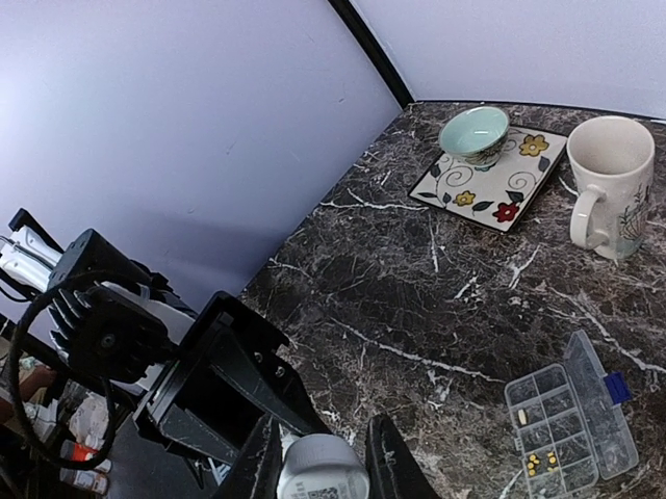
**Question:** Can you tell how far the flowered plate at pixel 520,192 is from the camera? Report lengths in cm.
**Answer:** Around 44.2 centimeters.

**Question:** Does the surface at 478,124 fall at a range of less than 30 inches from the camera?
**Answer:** yes

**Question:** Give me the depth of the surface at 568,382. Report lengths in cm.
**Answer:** The surface at 568,382 sits about 27.9 centimeters away.

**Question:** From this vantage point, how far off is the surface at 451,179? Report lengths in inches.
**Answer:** It's about 21.6 inches away.

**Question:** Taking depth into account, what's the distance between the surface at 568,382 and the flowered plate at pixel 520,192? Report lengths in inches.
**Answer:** Estimated: 10.6 inches.

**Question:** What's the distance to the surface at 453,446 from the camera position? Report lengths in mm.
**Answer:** 314 millimeters or so.

